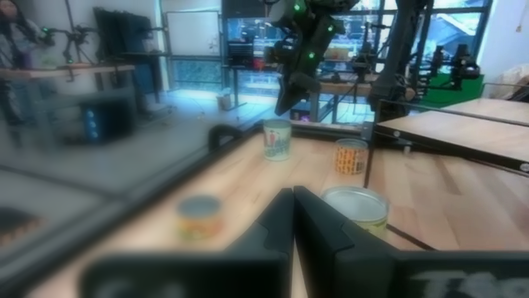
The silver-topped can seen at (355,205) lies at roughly 268 mm from the camera.
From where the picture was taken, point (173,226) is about 384 mm away.
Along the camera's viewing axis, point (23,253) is 1407 mm out.
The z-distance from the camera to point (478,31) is 3276 mm.
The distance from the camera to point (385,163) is 606 mm.
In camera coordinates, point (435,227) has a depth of 387 mm.
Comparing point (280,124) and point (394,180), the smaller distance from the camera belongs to point (394,180).
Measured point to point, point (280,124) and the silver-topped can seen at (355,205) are 375 mm apart.
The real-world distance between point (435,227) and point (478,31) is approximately 4061 mm.
